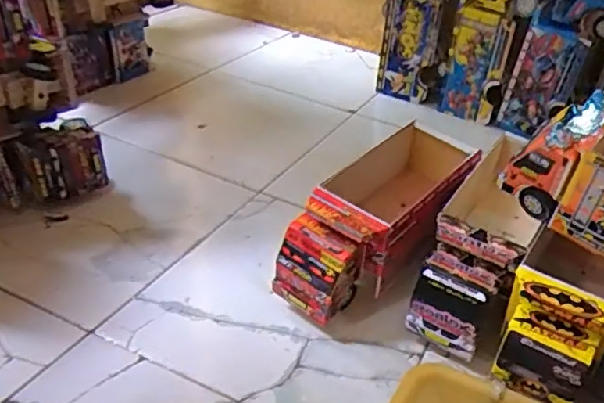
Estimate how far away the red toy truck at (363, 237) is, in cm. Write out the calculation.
Opposite edges: (442, 139), (288, 305)
Actual size ≈ 33.6 cm
Apparent size = √((442 - 288)² + (305 - 139)²) = 226 px
Focal length ≈ 590 px
Depth = focal length · actual size / apparent size = 590 · 33.6 / 226 = 87.7 cm
